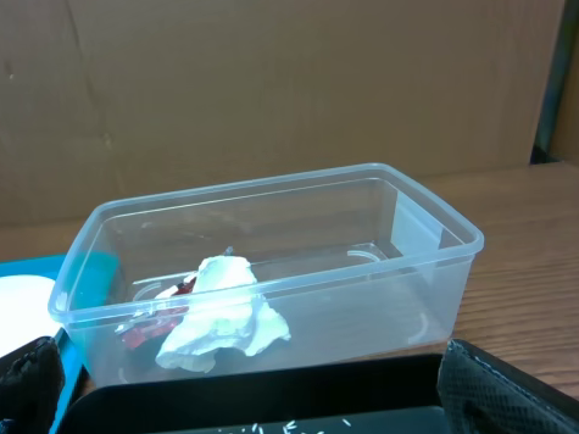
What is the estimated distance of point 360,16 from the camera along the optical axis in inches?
21.30

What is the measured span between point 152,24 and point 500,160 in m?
0.572

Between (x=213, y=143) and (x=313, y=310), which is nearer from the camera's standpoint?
(x=313, y=310)

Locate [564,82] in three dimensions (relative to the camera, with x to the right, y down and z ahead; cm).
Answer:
(43.1, -21.3, 66.4)

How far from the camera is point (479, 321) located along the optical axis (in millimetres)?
365

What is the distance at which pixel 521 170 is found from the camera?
0.670 metres

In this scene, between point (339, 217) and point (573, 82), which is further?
point (573, 82)

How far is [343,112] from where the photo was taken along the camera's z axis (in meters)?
0.597

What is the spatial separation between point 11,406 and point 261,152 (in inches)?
21.58

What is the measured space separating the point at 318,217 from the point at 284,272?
2.88 inches

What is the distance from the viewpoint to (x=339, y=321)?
303mm

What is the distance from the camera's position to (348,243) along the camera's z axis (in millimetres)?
476

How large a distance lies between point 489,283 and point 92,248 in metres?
0.382

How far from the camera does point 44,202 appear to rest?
58.0 cm

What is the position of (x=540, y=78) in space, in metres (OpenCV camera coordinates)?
(0.373, -0.207, 0.627)

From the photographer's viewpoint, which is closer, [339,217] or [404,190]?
[404,190]

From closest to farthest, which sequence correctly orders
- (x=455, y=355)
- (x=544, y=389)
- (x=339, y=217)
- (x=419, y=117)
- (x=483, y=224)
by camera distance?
(x=544, y=389) → (x=455, y=355) → (x=339, y=217) → (x=483, y=224) → (x=419, y=117)

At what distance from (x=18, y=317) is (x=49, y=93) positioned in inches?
12.30

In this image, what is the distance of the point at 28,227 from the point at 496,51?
752mm

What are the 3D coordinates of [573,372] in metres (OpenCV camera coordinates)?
(0.209, 0.115, 0.315)

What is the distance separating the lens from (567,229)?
1.629ft

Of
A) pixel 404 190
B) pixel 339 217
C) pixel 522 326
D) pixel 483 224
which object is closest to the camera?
pixel 522 326

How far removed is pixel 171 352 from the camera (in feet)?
0.928
